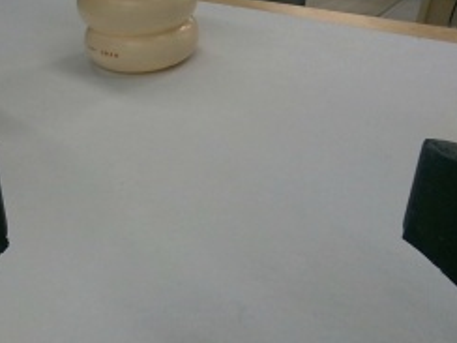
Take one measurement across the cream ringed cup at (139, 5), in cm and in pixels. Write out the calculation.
Real size ≈ 9.6 cm
Endpoints: (77, 5), (195, 5)
Size in the image = 195 − 77 = 118 px
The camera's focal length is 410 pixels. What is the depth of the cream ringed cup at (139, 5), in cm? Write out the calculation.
Depth = focal length × real size ÷ size in the image = 410 × 9.6 ÷ 118 = 33.4 cm
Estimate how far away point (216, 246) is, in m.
0.19
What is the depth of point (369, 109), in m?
0.28
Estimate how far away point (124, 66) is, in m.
0.34
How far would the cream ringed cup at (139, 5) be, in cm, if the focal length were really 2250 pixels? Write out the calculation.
Depth = focal length × real size ÷ size in the image = 2250 × 9.6 ÷ 118 = 183.1 cm
